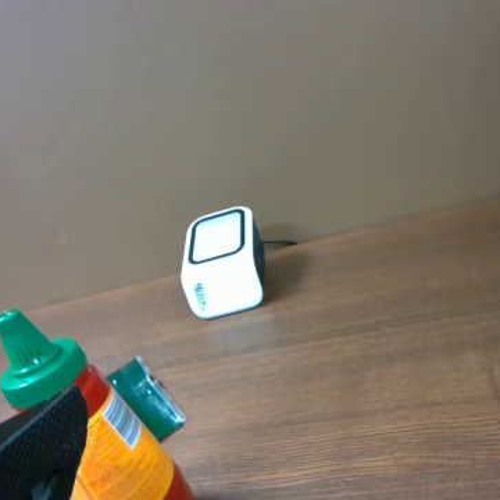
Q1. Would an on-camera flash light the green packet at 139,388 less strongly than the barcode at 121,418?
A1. Yes.

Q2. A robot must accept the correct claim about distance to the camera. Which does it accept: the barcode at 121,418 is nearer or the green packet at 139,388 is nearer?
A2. The barcode is nearer.

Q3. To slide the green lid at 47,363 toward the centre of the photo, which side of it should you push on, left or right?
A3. Left.

